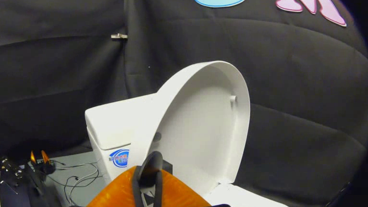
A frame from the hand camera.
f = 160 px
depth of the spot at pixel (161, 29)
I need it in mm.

It's roughly 844 millimeters from the lens.

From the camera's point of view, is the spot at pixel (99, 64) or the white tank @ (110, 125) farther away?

The spot at pixel (99, 64), I'd say.

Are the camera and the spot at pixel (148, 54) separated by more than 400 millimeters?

Yes.

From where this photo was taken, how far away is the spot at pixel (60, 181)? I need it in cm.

It's 65.4 centimeters away.

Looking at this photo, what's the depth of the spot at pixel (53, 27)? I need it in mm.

Its depth is about 589 millimeters.

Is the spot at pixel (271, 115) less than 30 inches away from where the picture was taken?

Yes.

